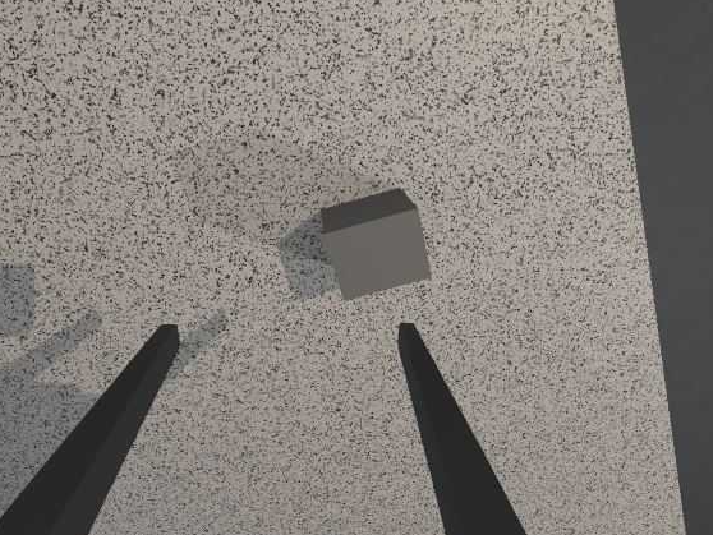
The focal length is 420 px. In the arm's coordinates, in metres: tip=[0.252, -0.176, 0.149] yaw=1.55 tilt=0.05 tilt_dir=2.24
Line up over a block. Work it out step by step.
Block: at (376, 243)
Where the gripper would land: (297, 214)
Offset right in the picture: about 0.039 m
Offset up in the picture: about -0.002 m
Picture right, in the arm's axes = (cos(yaw), sin(yaw)) = (cos(1.55), sin(1.55)) = (0.021, 1.000)
Picture up, in the arm's axes = (-sin(yaw), cos(yaw)) = (-1.000, 0.021)
Move = offset right * picture right + offset up * picture up = 0.039 * (0.021, 1.000) + (-0.002) * (-1.000, 0.021) = (0.003, 0.039) m
Goal = tip + move = (0.252, -0.176) + (0.003, 0.039) = (0.255, -0.137) m
Length of the move = sqrt(0.003^2 + 0.039^2) = 0.039 m
Lined up before moving (within 0.02 m)? 0.039 >= 0.02, so no
